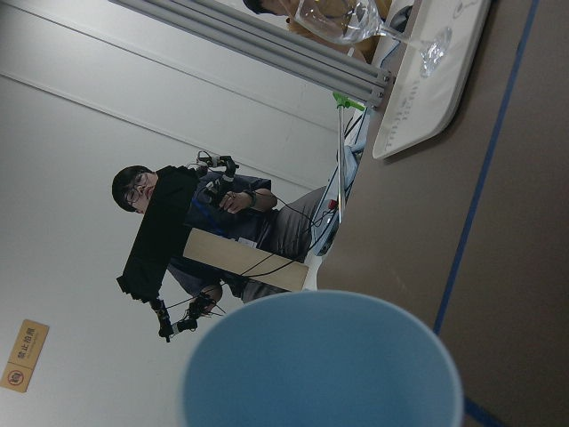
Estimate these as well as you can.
How far back from the lens is the point at (162, 101)?
(A) 1.1 metres (B) 1.7 metres (C) 2.6 metres
-> (C) 2.6 metres
How far does the point at (288, 173) lie from the point of view of this shot?
(A) 1.2 metres (B) 2.7 metres (C) 0.6 metres
-> (B) 2.7 metres
how far away is the point at (26, 284) from the camera in this shot
(A) 1.7 metres (B) 2.4 metres
-> (B) 2.4 metres
In three-dimensional space, how far apart are the point at (288, 173) and the point at (110, 355)?
(A) 0.8 metres (B) 1.5 metres
-> (B) 1.5 metres
How far is the point at (27, 192) from where the picture was taken?
(A) 2.4 metres (B) 1.1 metres
-> (A) 2.4 metres
What's the distance from my viewpoint to the point at (110, 355)?
(A) 1.6 metres (B) 2.4 metres (C) 3.7 metres (D) 5.7 metres
-> (B) 2.4 metres
